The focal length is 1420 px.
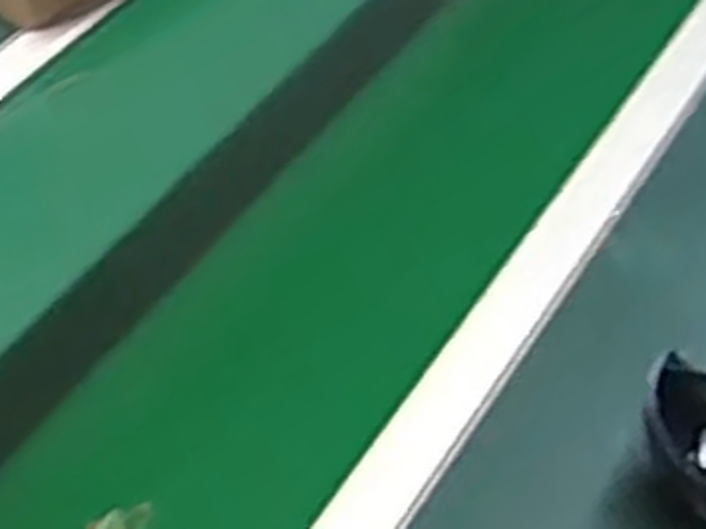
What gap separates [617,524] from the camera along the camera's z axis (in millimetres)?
769

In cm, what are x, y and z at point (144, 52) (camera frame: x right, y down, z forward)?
(-19.6, -19.9, 131.7)

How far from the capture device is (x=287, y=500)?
0.824 metres

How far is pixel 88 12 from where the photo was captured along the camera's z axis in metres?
1.141

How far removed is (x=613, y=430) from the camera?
0.822 m

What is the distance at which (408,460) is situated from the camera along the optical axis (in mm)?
830

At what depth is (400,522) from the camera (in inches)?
31.40

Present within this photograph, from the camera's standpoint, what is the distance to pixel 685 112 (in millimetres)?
1002

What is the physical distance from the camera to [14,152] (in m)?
1.279

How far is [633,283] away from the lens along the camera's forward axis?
94.5 centimetres
